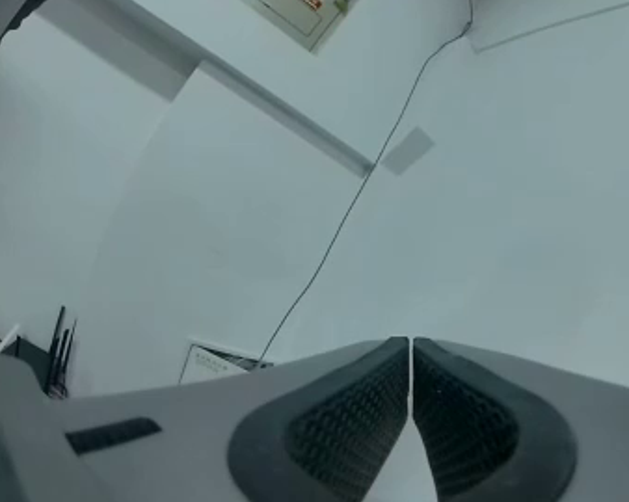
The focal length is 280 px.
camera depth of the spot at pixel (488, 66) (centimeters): 76.4
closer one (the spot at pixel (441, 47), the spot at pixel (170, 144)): spot at pixel (170, 144)
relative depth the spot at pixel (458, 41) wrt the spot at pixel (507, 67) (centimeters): 21.1
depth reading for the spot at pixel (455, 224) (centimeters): 70.3
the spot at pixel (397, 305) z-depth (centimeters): 79.4
